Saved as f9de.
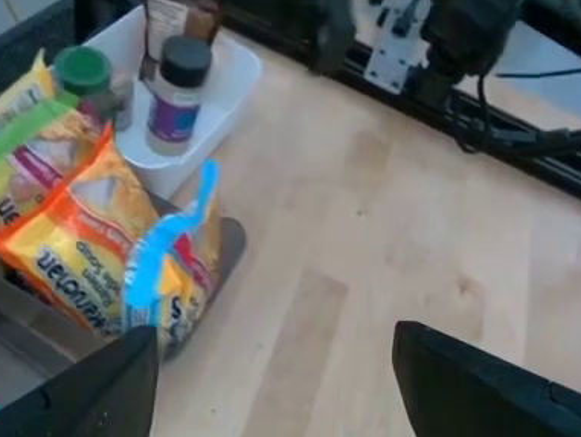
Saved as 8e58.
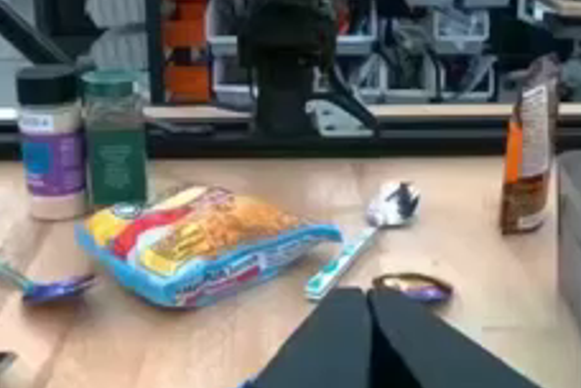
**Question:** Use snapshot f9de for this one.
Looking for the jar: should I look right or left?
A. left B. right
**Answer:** A. left

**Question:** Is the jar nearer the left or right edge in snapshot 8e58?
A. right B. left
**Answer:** B. left

